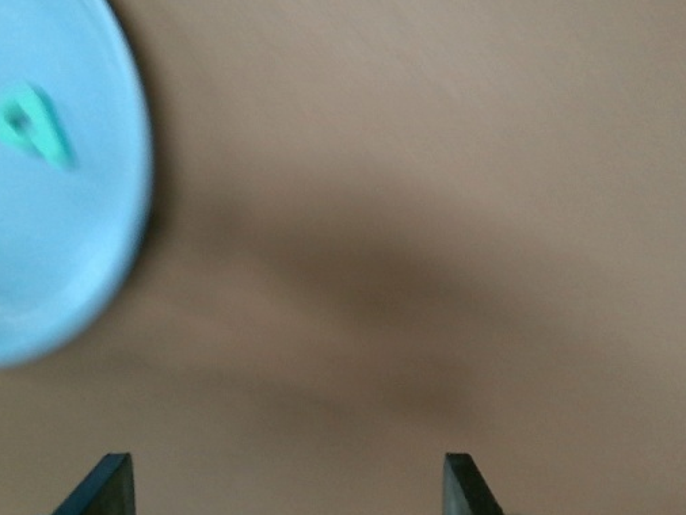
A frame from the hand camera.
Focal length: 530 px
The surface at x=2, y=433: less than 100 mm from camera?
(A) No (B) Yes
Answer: (A)
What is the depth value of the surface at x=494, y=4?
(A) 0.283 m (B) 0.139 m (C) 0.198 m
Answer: (C)
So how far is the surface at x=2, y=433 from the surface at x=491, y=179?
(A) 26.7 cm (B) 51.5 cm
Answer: (A)
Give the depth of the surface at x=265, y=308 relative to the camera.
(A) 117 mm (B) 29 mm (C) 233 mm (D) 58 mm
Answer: (C)
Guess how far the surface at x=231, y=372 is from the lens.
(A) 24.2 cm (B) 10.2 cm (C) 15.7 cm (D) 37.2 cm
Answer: (A)
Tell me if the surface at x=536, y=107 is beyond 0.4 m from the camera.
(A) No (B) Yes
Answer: (A)
